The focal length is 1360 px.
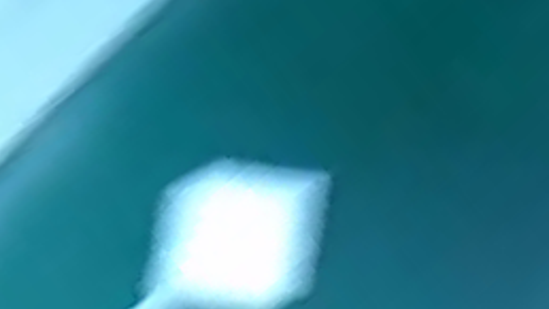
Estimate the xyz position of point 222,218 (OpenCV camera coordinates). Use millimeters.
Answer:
(-14, 17, 368)

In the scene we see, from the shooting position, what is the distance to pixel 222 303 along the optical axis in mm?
359

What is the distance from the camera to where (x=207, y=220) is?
368 millimetres

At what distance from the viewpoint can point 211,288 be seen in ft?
1.18

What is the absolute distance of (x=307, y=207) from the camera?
36.8cm

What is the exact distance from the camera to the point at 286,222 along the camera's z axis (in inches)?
14.40

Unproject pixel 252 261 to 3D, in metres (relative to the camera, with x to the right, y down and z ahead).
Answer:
(-0.006, 0.028, 0.362)

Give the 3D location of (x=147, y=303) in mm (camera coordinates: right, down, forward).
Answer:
(-33, 39, 360)

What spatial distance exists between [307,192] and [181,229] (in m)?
0.04

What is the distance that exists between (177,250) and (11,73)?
7.3 centimetres

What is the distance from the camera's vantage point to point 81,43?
1.290 feet

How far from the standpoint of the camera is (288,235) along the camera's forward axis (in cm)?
36.5

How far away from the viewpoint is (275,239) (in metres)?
0.36

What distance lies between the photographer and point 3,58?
393mm
